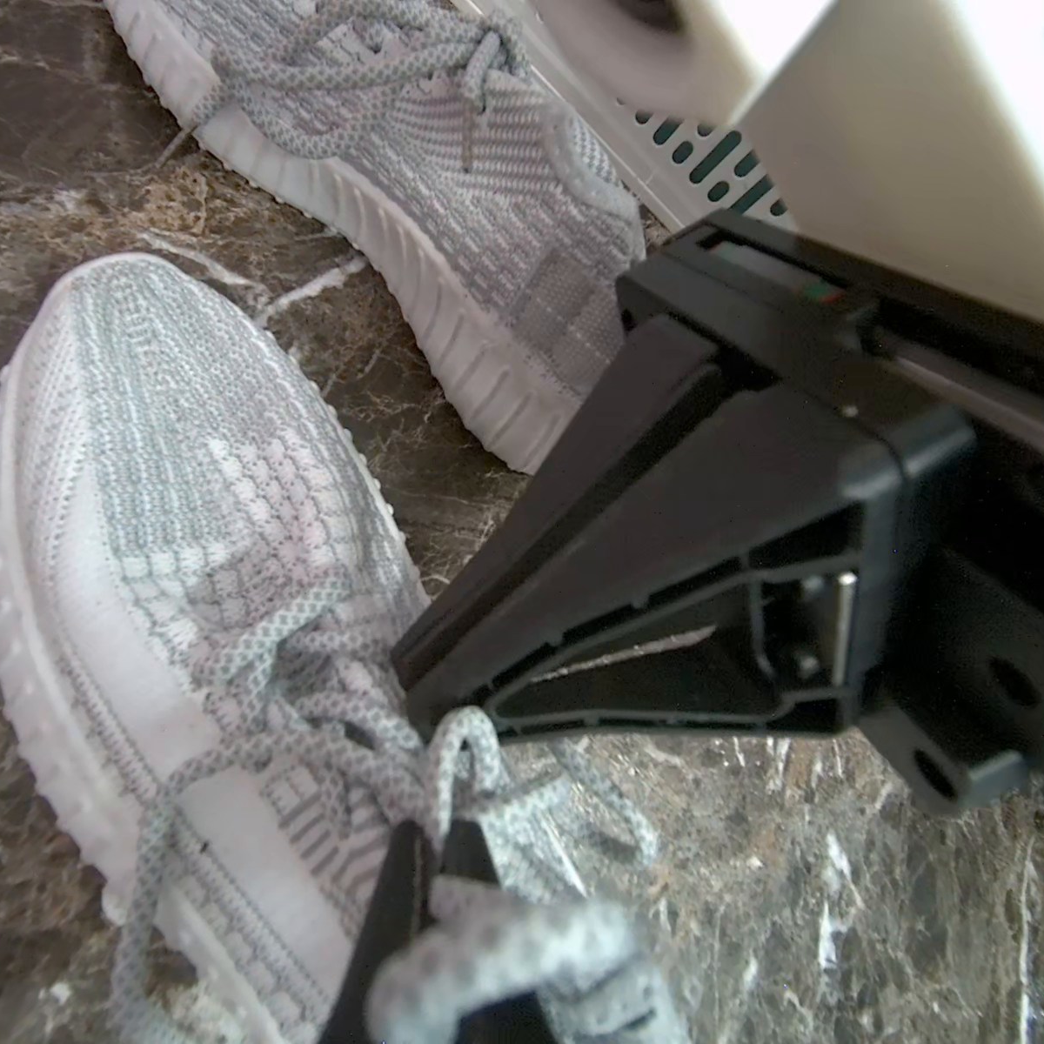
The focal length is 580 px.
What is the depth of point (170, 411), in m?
0.141
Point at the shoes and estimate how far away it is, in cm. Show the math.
Location: (435, 163)
Edges: (329, 226), (519, 48)
Size in pixels = √((519 - 329)² + (226 - 48)²) = 260 px
Physical size ≈ 7.6 cm
Depth = focal length × physical size / size in pixels = 580 × 7.6 / 260 = 17.0 cm
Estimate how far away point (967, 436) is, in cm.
7.0
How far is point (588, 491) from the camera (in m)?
0.098
